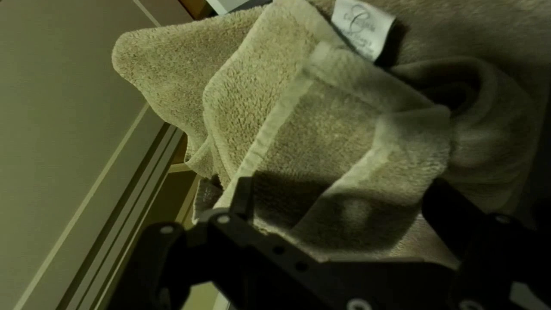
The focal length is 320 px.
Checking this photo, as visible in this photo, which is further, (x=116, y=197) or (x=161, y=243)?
(x=116, y=197)

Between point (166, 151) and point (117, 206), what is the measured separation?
0.356 m

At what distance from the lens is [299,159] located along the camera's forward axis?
169mm

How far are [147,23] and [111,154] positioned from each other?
2.114ft

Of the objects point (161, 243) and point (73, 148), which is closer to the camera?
point (161, 243)

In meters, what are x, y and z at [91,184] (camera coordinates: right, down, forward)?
(-0.779, 0.116, 1.325)

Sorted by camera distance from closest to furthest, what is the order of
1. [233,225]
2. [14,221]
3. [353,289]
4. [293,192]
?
[353,289], [233,225], [293,192], [14,221]

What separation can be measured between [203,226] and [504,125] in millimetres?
152

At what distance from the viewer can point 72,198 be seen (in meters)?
1.261

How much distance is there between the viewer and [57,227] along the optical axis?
121.1 cm

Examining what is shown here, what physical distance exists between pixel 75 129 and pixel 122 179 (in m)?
0.289

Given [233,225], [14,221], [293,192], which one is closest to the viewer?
[233,225]

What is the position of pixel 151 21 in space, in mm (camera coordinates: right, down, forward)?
(-607, -654, 1528)

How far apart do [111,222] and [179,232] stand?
4.847 feet

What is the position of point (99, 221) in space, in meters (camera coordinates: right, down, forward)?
(-0.755, 0.276, 1.339)

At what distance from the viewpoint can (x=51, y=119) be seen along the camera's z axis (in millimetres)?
1203

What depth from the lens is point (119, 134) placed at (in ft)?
4.679

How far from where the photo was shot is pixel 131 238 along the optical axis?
1.453 metres

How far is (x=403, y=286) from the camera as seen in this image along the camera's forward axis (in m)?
0.085

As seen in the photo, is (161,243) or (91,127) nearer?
(161,243)

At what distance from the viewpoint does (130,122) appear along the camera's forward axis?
146.6 centimetres

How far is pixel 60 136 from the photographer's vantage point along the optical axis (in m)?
1.228

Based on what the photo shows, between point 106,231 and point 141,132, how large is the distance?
46.9cm
